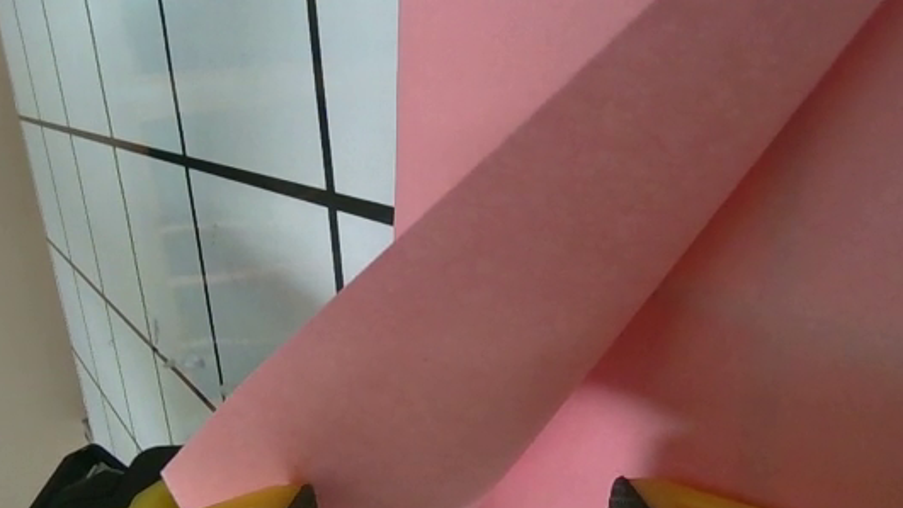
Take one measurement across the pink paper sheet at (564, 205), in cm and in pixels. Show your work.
True size ~ 2.4 cm
Edge pixels: (502, 145), (652, 290)
Apparent size = sqrt((652 - 502)**2 + (290 - 145)**2) = 209 px
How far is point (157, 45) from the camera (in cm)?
22.2
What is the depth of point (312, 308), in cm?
17.1
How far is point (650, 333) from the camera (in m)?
0.088
